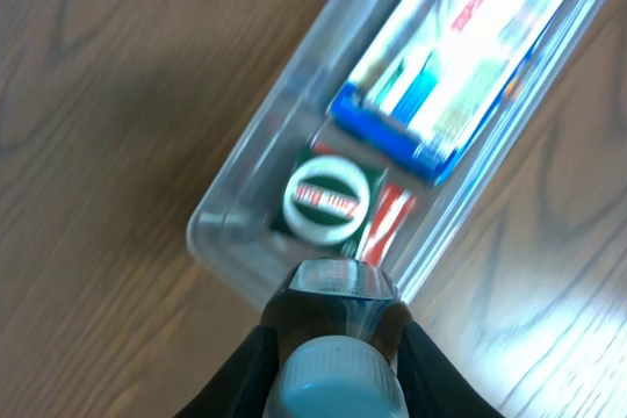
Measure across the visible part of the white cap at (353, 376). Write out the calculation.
Actual span ≈ 2.4 cm
Endpoints: (276, 376), (395, 376)
Span in pixels = 395 − 276 = 119 px
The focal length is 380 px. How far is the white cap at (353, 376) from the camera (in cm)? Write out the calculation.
Distance = focal length × actual span ÷ span in pixels = 380 × 2.4 ÷ 119 = 7.7 cm
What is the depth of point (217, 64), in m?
0.338
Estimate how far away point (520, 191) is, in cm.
29.2
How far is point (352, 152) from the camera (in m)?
0.309
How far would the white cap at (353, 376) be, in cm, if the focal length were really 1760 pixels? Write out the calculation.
Distance = focal length × actual span ÷ span in pixels = 1760 × 2.4 ÷ 119 = 35.5 cm
